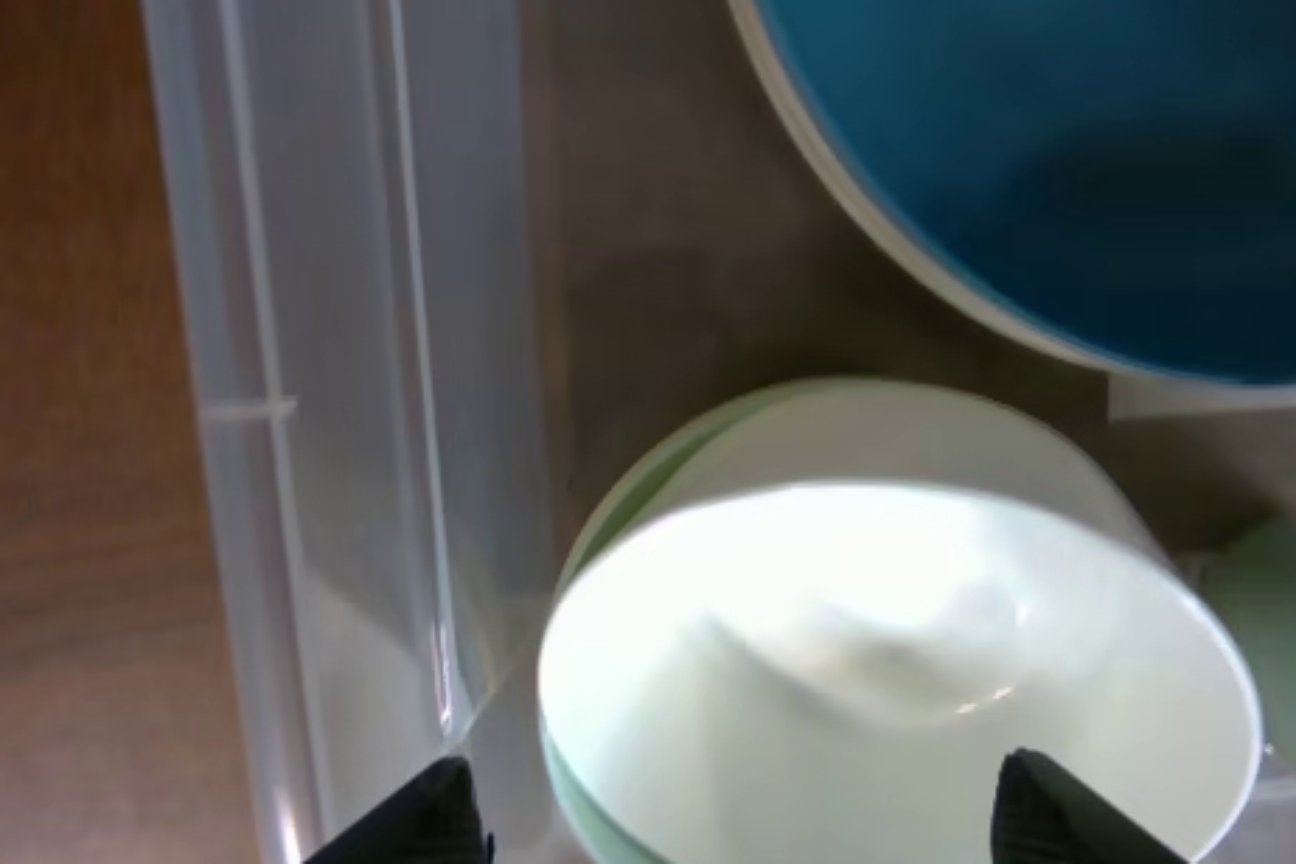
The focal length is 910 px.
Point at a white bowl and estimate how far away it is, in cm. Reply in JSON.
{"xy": [756, 772], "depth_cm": 19.3}
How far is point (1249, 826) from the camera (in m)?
0.27
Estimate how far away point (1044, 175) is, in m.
0.21
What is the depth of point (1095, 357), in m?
0.16
